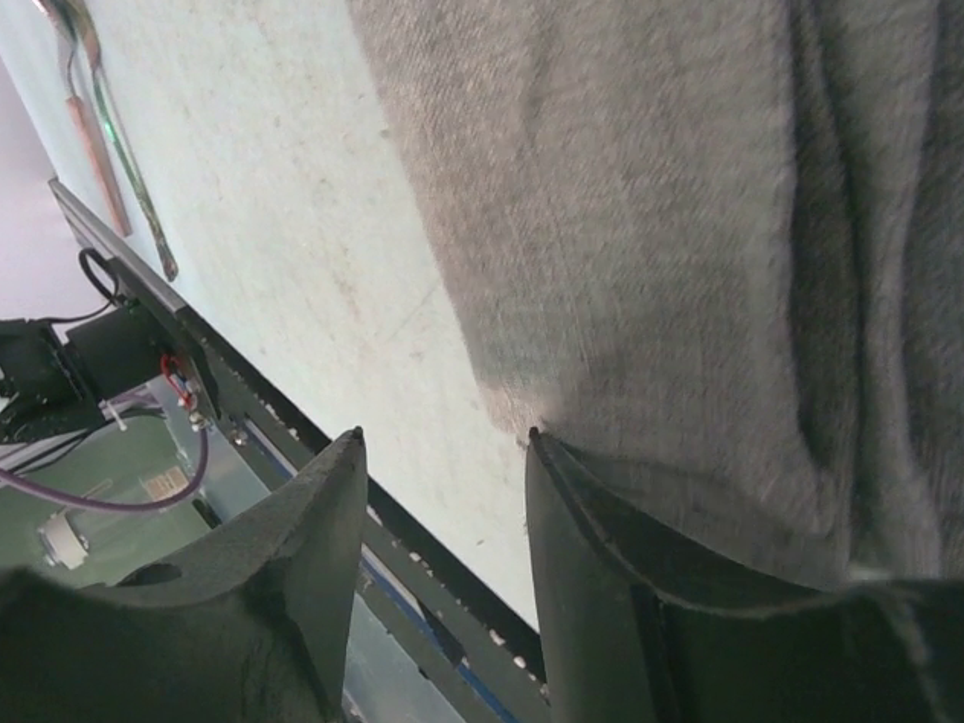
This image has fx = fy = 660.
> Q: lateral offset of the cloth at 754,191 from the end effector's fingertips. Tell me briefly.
0.043 meters right, roughly.
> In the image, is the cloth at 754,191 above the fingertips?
Yes.
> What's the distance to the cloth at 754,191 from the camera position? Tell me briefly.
0.090 meters or so.
